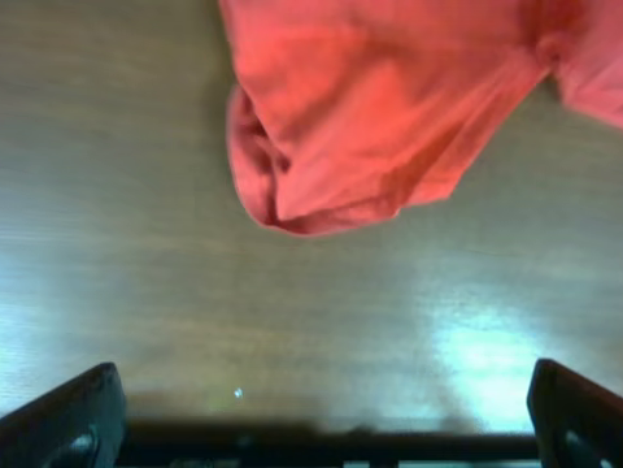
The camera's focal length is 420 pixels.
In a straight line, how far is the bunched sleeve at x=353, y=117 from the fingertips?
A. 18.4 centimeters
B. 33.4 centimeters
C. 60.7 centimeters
A

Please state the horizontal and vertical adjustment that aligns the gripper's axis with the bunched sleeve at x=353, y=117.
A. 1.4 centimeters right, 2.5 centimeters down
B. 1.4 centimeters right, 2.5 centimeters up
B

